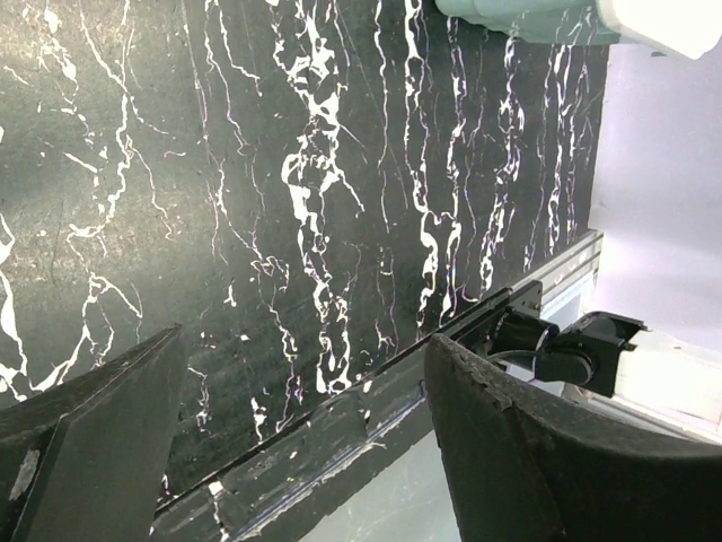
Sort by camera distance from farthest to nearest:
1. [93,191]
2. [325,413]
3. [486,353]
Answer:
[486,353] → [325,413] → [93,191]

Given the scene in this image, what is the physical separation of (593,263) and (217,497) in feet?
2.189

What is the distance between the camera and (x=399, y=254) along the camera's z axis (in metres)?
0.449

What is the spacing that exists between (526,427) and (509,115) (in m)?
0.499

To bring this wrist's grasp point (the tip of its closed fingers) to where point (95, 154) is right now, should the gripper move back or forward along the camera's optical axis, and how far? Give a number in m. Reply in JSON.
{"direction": "forward", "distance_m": 0.094}

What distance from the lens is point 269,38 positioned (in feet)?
0.985

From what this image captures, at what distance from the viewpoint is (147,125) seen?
258 millimetres

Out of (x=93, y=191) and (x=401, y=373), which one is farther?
(x=401, y=373)

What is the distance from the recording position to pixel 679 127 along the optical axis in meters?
0.663

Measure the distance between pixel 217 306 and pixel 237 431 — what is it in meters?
0.106

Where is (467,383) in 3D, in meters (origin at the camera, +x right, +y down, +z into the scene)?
(0.022, 0.024, 0.107)

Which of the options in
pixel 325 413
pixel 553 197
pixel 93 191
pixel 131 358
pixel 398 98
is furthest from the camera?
pixel 553 197

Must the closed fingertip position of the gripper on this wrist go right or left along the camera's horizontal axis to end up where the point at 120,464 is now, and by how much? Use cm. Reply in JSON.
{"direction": "left", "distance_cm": 2.9}

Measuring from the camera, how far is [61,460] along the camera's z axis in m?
0.068

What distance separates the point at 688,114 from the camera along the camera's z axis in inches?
25.72

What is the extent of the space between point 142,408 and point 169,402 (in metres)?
0.023

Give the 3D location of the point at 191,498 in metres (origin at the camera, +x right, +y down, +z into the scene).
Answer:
(-0.125, 0.168, 0.346)

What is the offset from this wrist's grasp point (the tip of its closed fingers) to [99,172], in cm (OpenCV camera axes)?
(-12.0, -7.2, 9.8)

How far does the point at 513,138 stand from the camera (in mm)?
543

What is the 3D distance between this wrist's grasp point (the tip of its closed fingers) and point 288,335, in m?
0.231

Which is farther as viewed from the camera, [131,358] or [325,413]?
[325,413]

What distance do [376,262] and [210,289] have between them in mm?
161

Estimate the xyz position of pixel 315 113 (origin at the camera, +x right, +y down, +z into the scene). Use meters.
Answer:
(-0.033, -0.110, 0.341)

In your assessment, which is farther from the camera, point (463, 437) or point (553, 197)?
point (553, 197)

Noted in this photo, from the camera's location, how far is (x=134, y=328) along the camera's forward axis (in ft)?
0.920

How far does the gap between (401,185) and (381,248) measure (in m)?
0.057

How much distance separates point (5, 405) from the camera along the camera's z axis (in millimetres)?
237
